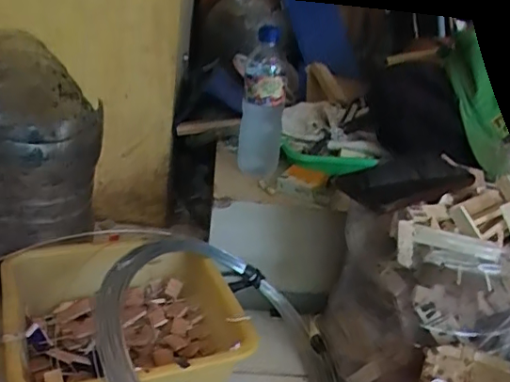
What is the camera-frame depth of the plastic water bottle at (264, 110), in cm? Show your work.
Edge pixels: (270, 24), (258, 177)
Real span across the view ≈ 23.5 cm
Span in pixels = √((270 - 258)² + (177 - 24)²) = 153 px
Focal length ≈ 540 px
Depth = focal length × real span / span in pixels = 540 × 23.5 / 153 = 82.9 cm
